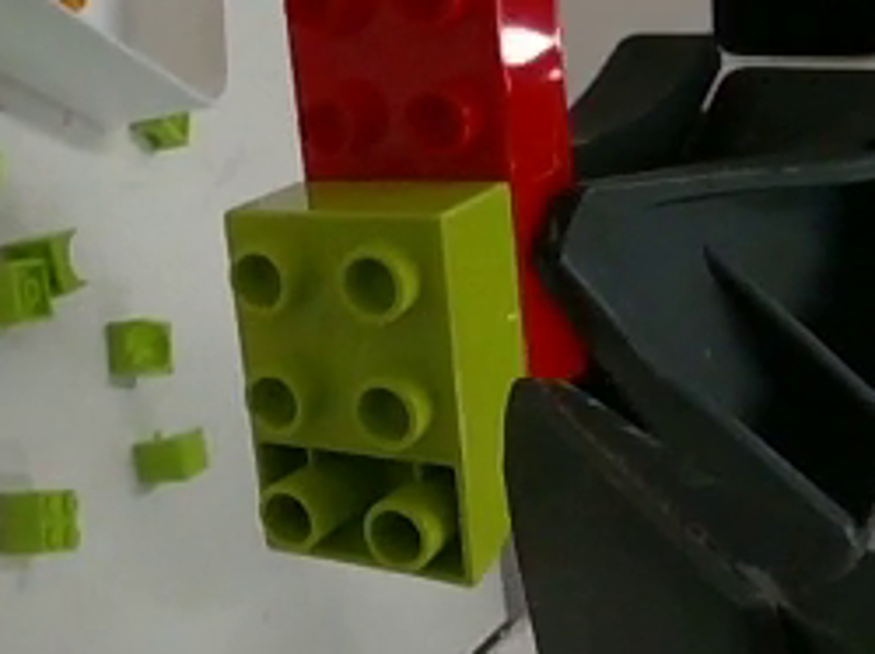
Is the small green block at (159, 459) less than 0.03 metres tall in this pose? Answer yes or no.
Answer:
yes
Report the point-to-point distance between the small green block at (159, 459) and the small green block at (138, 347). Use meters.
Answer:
about 0.03 metres
